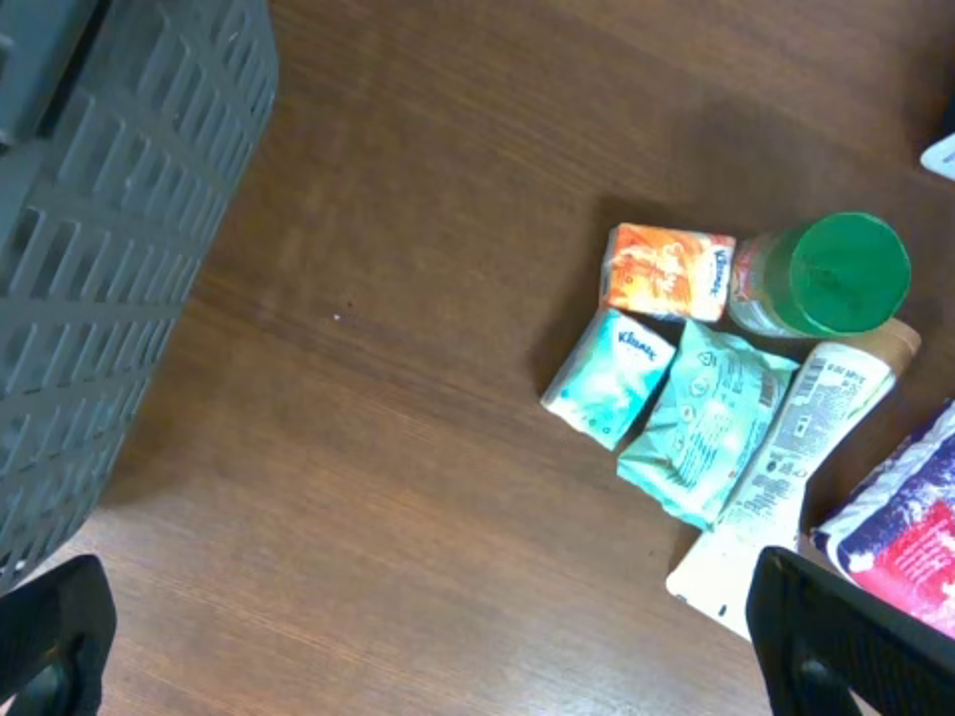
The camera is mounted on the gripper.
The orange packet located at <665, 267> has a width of 5.4 cm.
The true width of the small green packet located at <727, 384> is 6.2 cm.
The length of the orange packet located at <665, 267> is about 7.8 cm.
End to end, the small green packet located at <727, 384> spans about 11.3 cm.
